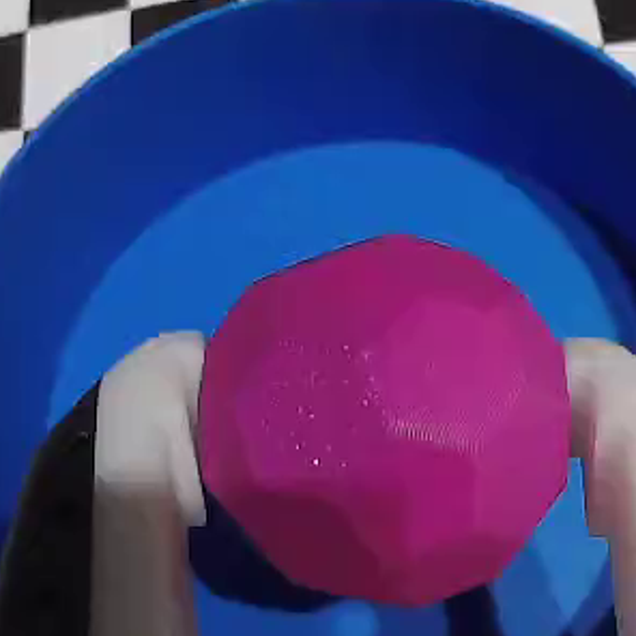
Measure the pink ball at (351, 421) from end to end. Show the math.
Actual span ≈ 3.4 cm
Opposite edges: (200, 421), (568, 421)
Apparent span = 568 - 200 = 368 px
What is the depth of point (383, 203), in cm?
18.3
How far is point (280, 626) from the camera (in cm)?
15.6
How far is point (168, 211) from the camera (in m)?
0.18
